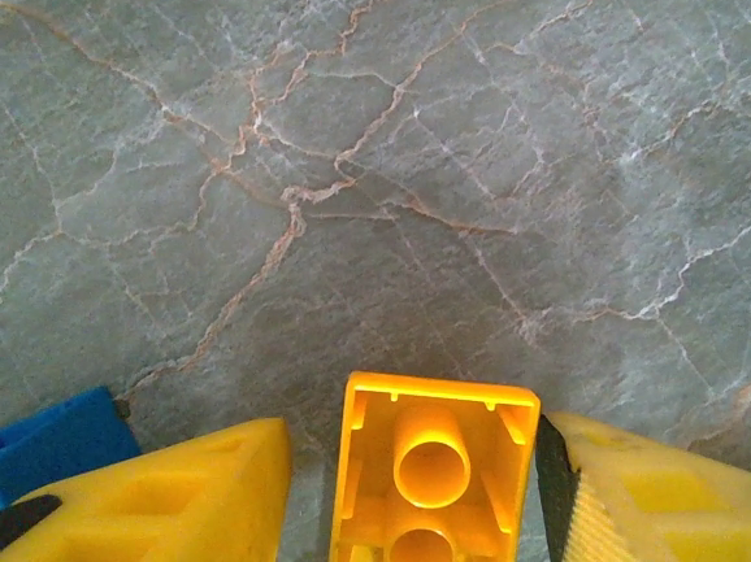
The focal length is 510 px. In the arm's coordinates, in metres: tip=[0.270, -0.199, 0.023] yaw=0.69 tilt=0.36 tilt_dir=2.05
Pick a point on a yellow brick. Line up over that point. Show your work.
Yellow brick: at (435, 457)
Where the gripper would land: (415, 440)
Error right in the picture ~ 0.002 m
Error up in the picture ~ -0.002 m
Picture right, in the arm's axes = (cos(yaw), sin(yaw)) = (cos(0.69), sin(0.69)) = (0.771, 0.637)
Picture up, in the arm's axes = (-sin(yaw), cos(yaw)) = (-0.637, 0.771)
Move = error right * picture right + error up * picture up = 0.002 * (0.771, 0.637) + (-0.002) * (-0.637, 0.771) = (0.003, 0.000) m
New position = tip + move = (0.270, -0.199) + (0.003, 0.000) = (0.273, -0.199) m
Distance to move = sqrt(0.003**2 + 0.000**2) = 0.003 m
Lined up already (within 0.02 m)? 0.003 < 0.02, so yes
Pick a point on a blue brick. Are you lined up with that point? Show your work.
Blue brick: at (59, 432)
Where the gripper would land: (415, 440)
Error right in the picture ~ -0.062 m
Error up in the picture ~ 0.005 m
Picture right, in the arm's axes = (cos(yaw), sin(yaw)) = (cos(0.69), sin(0.69)) = (0.771, 0.637)
Picture up, in the arm's axes = (-sin(yaw), cos(yaw)) = (-0.637, 0.771)
Move = error right * picture right + error up * picture up = -0.062 * (0.771, 0.637) + 0.005 * (-0.637, 0.771) = (-0.051, -0.036) m
New position = tip + move = (0.270, -0.199) + (-0.051, -0.036) = (0.219, -0.235) m
Distance to move = sqrt((-0.051)**2 + (-0.036)**2) = 0.062 m
Lined up (within 0.02 m)? 0.062 >= 0.02, so no
